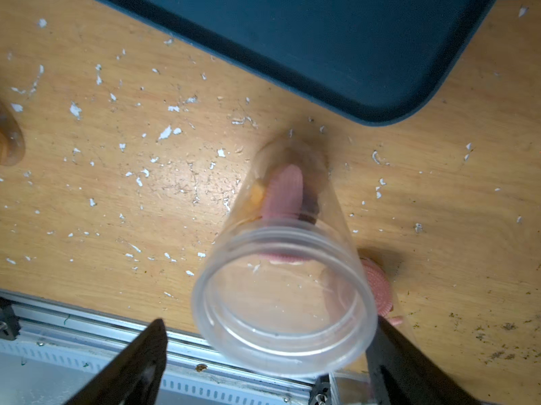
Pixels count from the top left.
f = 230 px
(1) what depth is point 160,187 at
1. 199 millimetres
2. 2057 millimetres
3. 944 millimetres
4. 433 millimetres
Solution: 1
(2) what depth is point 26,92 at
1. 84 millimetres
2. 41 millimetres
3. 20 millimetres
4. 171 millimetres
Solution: 4
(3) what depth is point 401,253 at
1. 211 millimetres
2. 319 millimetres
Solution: 1
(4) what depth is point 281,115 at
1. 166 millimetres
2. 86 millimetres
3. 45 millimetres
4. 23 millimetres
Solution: 1
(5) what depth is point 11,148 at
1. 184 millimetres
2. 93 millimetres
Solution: 1
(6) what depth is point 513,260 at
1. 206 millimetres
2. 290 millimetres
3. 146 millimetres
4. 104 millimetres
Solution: 1
